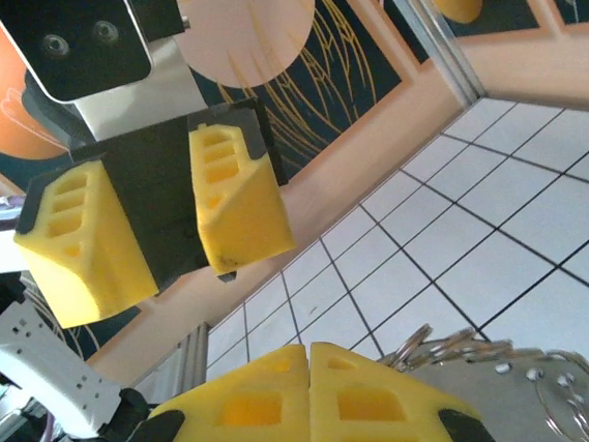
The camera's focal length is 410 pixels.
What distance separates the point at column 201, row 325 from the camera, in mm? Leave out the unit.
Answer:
882
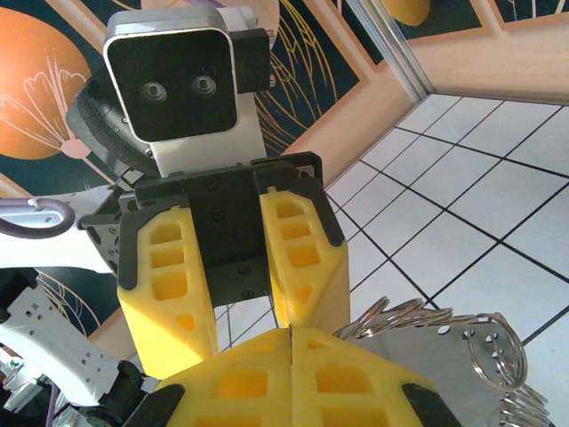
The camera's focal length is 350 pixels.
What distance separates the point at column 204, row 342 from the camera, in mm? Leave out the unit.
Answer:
97
